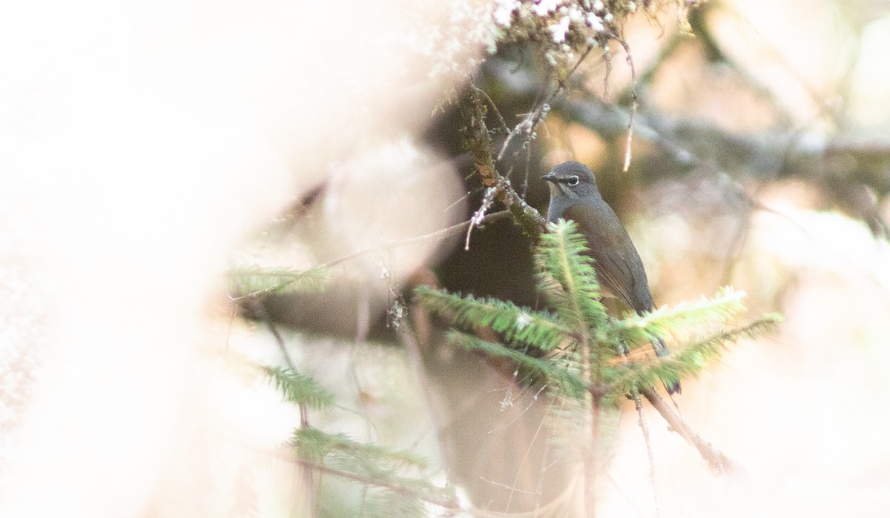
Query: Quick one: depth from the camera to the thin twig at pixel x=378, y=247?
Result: around 602 mm
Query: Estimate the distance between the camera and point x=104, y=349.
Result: around 502 mm
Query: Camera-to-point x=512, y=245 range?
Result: around 709 mm
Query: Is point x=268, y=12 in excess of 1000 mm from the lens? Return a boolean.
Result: false
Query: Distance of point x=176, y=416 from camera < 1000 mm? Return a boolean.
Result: true
